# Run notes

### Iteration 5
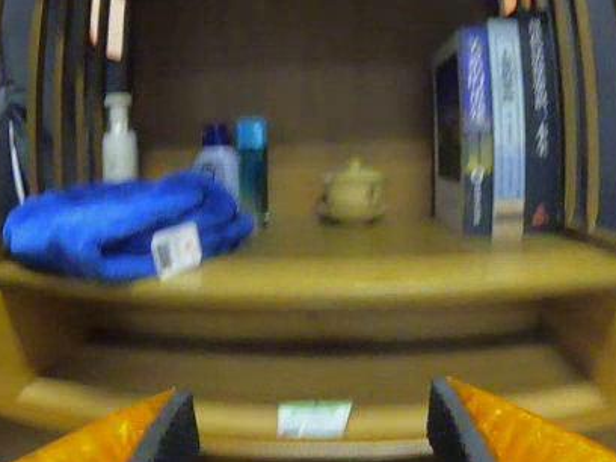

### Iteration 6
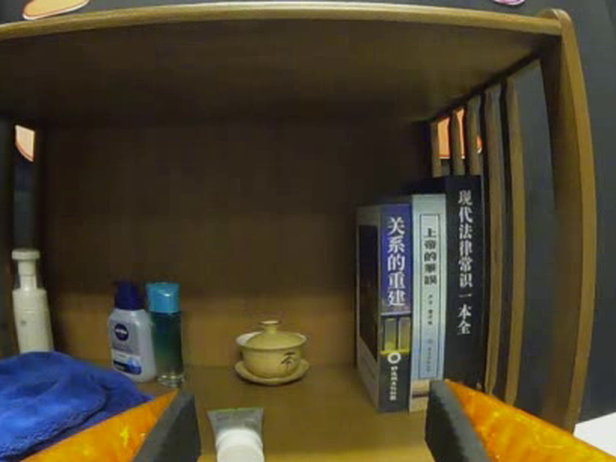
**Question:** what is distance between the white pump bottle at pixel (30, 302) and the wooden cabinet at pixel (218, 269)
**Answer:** The straight-line distance between the white pump bottle at pixel (30, 302) and the wooden cabinet at pixel (218, 269) is 261mm.

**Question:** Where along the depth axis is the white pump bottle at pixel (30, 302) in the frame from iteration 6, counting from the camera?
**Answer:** The camera sees the white pump bottle at pixel (30, 302) in the frame from iteration 6 at a depth of 541mm.

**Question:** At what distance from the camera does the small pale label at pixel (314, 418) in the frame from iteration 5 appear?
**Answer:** Relative to the camera, the small pale label at pixel (314, 418) in the frame from iteration 5 sits at a depth of 363mm.

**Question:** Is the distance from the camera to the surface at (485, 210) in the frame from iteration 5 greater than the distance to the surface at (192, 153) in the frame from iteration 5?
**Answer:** No

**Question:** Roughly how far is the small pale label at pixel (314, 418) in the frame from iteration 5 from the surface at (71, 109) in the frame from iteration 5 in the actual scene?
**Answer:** The straight-line distance between the small pale label at pixel (314, 418) in the frame from iteration 5 and the surface at (71, 109) in the frame from iteration 5 is 467mm.

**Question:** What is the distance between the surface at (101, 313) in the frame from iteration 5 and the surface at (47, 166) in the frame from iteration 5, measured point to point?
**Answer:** Taking depth into account, the surface at (101, 313) in the frame from iteration 5 and the surface at (47, 166) in the frame from iteration 5 are 200mm apart.

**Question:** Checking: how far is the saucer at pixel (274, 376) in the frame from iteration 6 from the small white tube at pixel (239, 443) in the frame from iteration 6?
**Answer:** The vector from the saucer at pixel (274, 376) in the frame from iteration 6 to the small white tube at pixel (239, 443) in the frame from iteration 6 has a length of 223mm.

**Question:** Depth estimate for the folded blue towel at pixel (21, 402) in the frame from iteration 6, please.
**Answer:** The distance between the lens and the folded blue towel at pixel (21, 402) in the frame from iteration 6 is 348mm.

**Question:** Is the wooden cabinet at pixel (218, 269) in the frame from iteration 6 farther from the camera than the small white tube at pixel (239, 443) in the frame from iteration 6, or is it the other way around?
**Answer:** When the wooden cabinet at pixel (218, 269) in the frame from iteration 6 and the small white tube at pixel (239, 443) in the frame from iteration 6 are compared by camera distance, the farther is the wooden cabinet.

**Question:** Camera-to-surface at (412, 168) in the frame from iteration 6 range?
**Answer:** The estimated depth of the surface at (412, 168) in the frame from iteration 6 from the camera is 687mm.

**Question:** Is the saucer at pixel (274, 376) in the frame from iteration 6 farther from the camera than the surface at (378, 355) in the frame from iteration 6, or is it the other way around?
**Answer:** Seen from the camera, of the saucer at pixel (274, 376) in the frame from iteration 6 and the surface at (378, 355) in the frame from iteration 6 the further one is the saucer at pixel (274, 376) in the frame from iteration 6.

